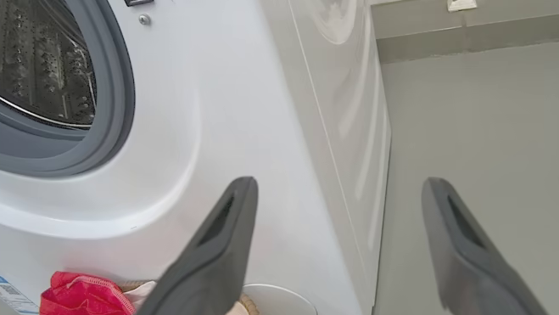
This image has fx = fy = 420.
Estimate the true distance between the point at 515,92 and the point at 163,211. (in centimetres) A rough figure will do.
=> 82 centimetres
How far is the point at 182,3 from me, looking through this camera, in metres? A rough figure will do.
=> 0.30 metres
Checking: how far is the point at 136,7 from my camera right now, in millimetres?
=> 336 millimetres
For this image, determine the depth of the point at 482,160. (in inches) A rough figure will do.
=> 30 inches
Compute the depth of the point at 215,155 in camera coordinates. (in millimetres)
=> 388 millimetres
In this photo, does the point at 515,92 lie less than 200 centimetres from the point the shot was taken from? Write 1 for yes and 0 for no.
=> 1
